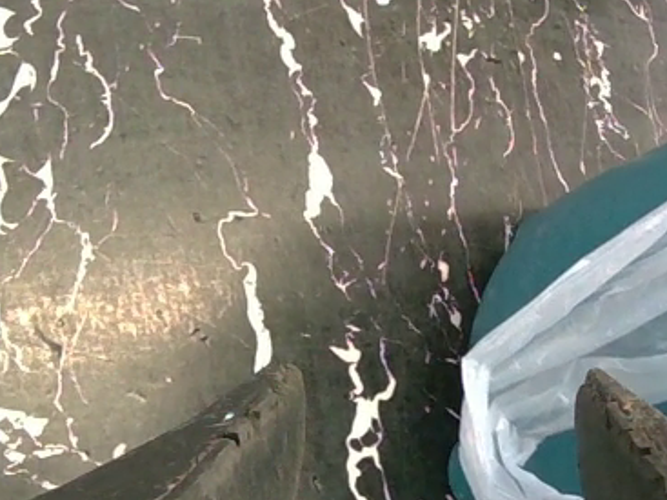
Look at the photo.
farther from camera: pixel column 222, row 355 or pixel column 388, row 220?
pixel column 388, row 220

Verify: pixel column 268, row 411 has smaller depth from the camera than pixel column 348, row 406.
yes

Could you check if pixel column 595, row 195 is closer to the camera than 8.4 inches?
no

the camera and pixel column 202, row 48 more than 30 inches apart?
no

